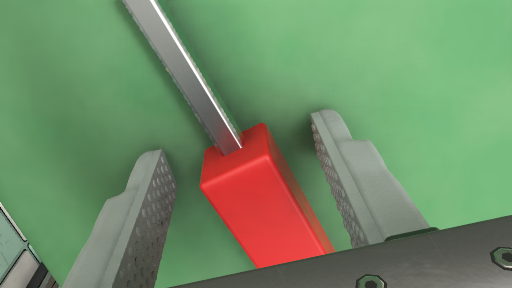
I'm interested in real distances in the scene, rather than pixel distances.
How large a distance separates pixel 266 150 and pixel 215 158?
2.3cm

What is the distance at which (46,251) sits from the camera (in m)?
0.175

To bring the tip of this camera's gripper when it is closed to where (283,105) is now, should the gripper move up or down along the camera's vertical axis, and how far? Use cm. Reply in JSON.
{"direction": "up", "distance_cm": 1.8}

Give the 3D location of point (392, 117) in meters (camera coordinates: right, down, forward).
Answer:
(0.055, -0.011, 0.150)

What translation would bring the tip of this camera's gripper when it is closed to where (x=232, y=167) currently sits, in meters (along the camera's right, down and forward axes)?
(-0.002, 0.005, -0.025)

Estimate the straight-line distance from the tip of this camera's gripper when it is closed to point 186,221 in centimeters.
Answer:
4.5

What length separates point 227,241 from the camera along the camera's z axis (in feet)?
0.579

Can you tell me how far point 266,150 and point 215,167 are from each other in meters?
0.020

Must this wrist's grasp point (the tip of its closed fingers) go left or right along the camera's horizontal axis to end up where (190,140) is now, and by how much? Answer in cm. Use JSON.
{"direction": "left", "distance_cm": 2.1}

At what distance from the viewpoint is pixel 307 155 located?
15.6cm

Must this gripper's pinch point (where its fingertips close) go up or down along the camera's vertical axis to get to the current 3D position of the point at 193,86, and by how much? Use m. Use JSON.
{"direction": "up", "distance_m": 0.022}

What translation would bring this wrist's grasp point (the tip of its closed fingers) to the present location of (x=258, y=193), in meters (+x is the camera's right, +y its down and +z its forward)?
(0.007, 0.014, -0.023)

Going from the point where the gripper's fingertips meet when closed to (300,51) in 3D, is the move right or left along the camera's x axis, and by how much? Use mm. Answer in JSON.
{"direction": "right", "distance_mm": 22}

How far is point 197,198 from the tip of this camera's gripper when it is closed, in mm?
31

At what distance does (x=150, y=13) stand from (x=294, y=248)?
0.321 ft

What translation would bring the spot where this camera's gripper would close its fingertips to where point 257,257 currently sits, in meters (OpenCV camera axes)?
(0.007, 0.041, -0.008)

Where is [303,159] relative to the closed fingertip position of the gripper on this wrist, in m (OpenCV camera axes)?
(0.026, 0.003, 0.005)

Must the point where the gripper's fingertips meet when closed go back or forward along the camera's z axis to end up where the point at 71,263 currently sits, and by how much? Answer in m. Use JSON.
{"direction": "forward", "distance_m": 0.025}

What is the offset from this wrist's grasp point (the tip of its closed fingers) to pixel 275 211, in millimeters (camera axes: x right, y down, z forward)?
(13, 21, -18)

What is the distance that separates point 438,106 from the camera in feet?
0.488
